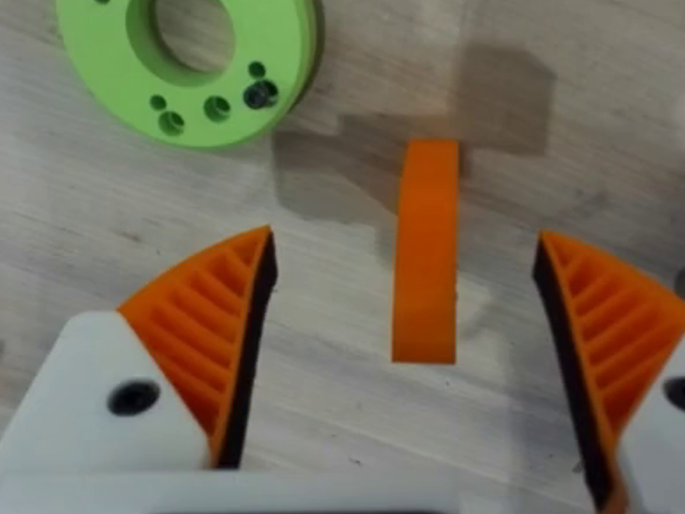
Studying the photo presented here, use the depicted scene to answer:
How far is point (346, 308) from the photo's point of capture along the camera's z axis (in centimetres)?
30.3

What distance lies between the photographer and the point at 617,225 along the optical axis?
26.1cm

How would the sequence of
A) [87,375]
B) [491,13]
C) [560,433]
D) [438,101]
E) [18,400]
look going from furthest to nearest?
[18,400], [560,433], [438,101], [491,13], [87,375]

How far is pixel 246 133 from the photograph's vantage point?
0.24 m

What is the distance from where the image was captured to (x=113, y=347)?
13.4 centimetres

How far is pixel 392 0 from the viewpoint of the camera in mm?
228

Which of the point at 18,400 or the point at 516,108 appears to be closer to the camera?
the point at 516,108

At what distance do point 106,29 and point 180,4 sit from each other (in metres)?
0.03

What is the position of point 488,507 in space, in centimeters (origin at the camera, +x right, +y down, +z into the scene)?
(8.2, 14.0, 36.2)

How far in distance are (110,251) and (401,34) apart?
0.545 ft

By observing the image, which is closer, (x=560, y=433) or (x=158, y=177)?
(x=158, y=177)

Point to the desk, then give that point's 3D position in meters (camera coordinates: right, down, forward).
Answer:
(0, 271), at (-0.161, 0.006, 0.320)

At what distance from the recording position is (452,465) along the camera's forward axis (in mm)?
348

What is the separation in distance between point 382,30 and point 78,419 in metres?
0.17

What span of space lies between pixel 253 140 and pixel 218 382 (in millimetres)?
154

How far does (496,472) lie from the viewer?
347mm

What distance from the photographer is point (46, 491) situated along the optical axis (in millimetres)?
103

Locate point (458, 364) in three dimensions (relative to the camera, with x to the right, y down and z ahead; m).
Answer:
(0.056, 0.052, 0.312)
